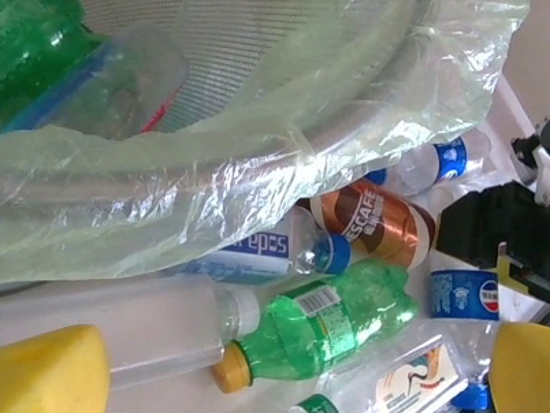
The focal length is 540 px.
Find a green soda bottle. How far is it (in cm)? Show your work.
Location: (323, 324)
Opposite edges: (306, 285), (343, 359)
Size in pixels = sqrt((343 - 306)^2 + (359 - 285)^2) = 83 px
Real size: about 5.6 cm
Depth = focal length * real size / size in pixels = 540 * 5.6 / 83 = 36.4 cm
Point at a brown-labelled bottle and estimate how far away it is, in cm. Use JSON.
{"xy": [364, 222], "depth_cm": 42.9}
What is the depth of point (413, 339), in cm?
40.6
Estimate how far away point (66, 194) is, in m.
0.085
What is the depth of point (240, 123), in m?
0.119
